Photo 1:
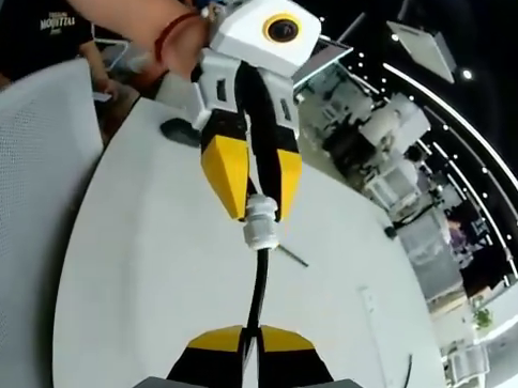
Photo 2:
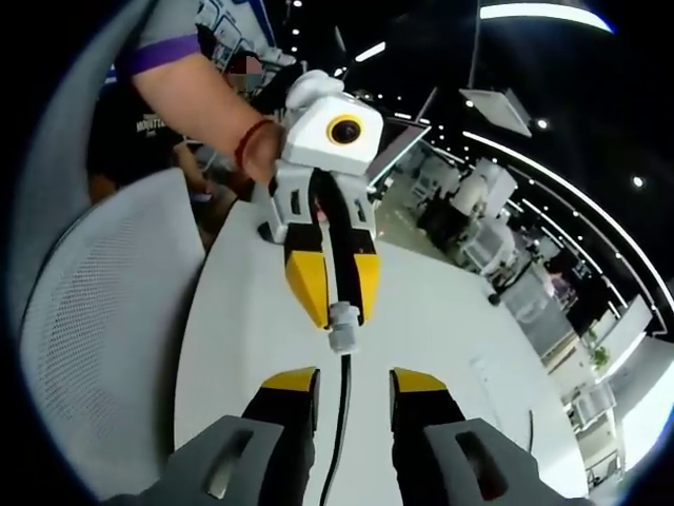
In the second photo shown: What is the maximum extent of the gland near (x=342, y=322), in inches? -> The longest measurement of the gland near (x=342, y=322) is around 1.3 in.
